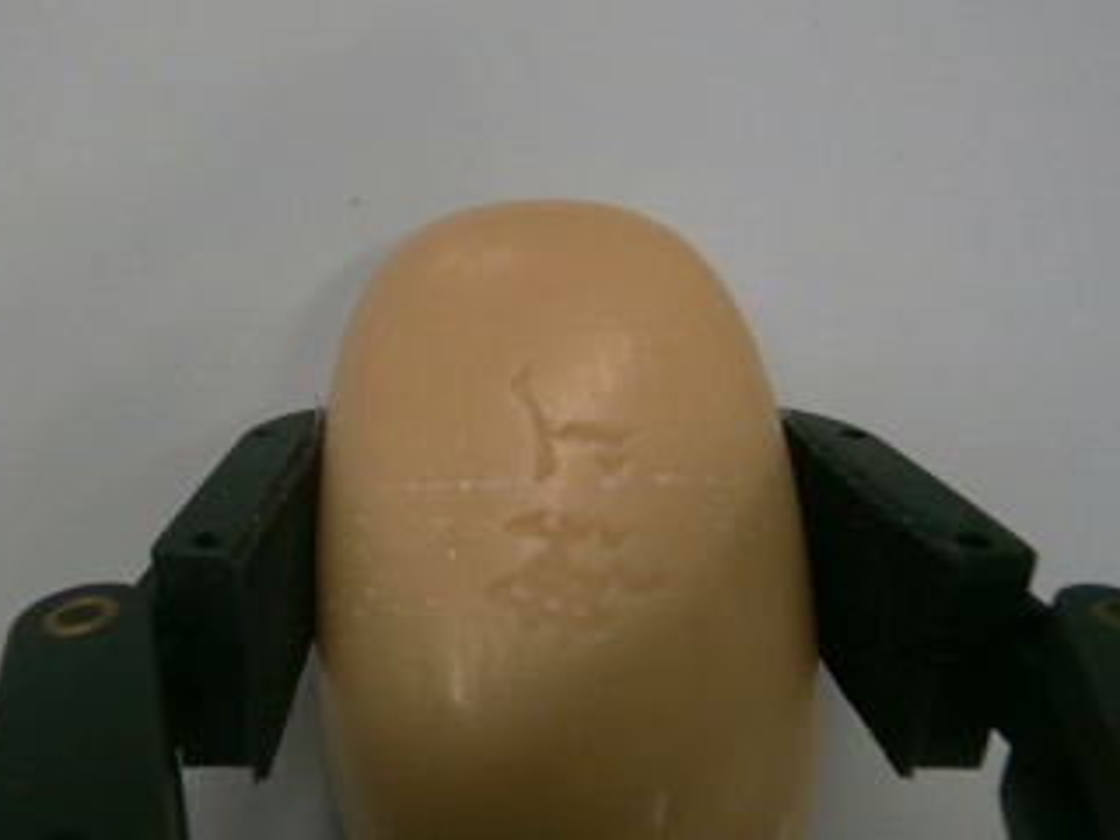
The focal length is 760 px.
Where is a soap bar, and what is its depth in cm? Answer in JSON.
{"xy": [565, 572], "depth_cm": 7.1}
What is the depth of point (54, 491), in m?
0.110
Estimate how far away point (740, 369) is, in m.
0.084
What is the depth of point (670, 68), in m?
0.137
